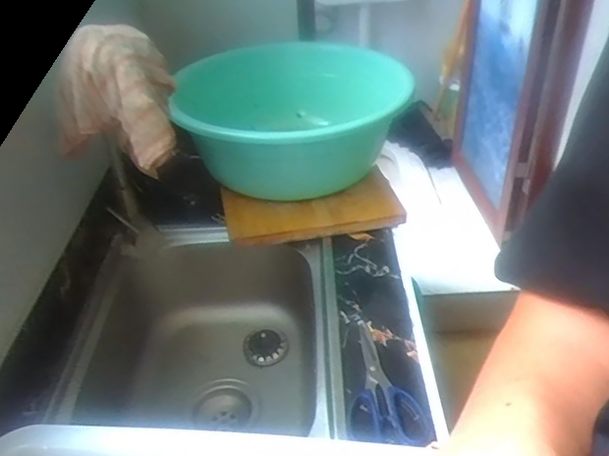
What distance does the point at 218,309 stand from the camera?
1027 mm

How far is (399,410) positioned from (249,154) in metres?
0.47

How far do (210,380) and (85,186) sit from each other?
0.36 meters

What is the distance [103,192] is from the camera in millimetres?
879

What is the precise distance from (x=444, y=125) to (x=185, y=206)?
1.76m

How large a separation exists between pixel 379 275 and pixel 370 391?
0.24 metres

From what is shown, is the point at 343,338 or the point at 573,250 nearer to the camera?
the point at 573,250

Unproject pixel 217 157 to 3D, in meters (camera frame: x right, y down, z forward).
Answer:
(-0.142, -0.115, 0.955)

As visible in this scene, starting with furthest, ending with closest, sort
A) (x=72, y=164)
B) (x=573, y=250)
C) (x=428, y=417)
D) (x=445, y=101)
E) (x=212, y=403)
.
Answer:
(x=445, y=101)
(x=212, y=403)
(x=72, y=164)
(x=428, y=417)
(x=573, y=250)

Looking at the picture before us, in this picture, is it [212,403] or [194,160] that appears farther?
[194,160]

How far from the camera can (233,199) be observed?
1.04 meters

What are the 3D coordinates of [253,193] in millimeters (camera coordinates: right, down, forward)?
(-89, -61, 1020)

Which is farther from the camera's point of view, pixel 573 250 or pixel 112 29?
pixel 112 29

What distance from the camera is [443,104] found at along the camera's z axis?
2.60m

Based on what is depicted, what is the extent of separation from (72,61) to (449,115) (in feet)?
7.04

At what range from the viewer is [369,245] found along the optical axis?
37.16 inches

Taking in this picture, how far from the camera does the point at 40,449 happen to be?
17.44 inches

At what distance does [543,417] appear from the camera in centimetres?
21.8

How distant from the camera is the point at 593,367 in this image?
25.6 centimetres

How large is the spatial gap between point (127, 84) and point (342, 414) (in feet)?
1.50

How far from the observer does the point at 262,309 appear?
1.05 meters

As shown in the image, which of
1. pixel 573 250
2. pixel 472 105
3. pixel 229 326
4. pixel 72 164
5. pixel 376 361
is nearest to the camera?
pixel 573 250

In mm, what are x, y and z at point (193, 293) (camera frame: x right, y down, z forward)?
(-191, 113, 1009)
